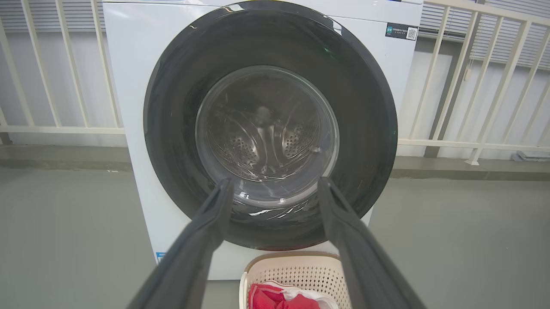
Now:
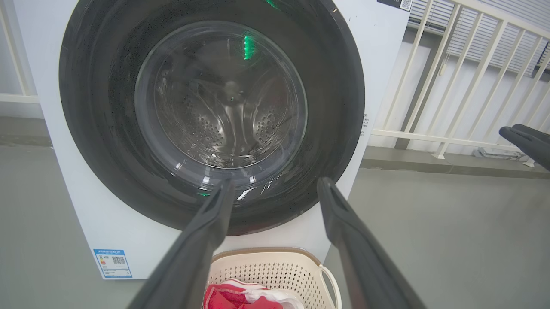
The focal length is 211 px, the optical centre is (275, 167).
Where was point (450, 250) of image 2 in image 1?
[488, 258]
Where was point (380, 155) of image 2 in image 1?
[409, 164]
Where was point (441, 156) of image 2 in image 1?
[475, 162]
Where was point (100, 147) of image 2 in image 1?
[170, 167]
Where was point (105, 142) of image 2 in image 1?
[174, 163]
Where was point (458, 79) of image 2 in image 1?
[485, 82]
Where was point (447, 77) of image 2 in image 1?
[473, 82]
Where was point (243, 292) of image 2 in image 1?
[282, 292]
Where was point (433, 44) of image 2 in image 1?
[454, 51]
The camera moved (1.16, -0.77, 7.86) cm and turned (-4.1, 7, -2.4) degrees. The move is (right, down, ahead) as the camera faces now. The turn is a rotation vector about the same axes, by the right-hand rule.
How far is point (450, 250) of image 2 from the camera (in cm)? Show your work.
Match in image 1: (488, 258)
Lens distortion: too large to triangulate
Depth: about 84.4 cm
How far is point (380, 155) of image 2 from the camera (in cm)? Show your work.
Match in image 1: (409, 164)
Lens distortion: small
Without the rotation = (409, 164) rotated by (4.1, -7, 2.4) degrees = (376, 154)
Parallax in x = 376 - 380 = -4 px, too small to triangulate
Depth: about 153.3 cm
